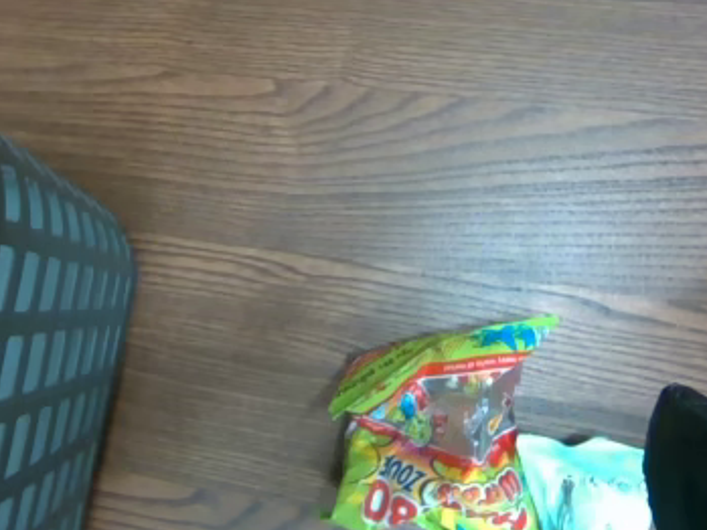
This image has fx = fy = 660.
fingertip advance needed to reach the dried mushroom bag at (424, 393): 222 mm
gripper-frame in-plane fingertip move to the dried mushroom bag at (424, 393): right by 79 mm and down by 204 mm
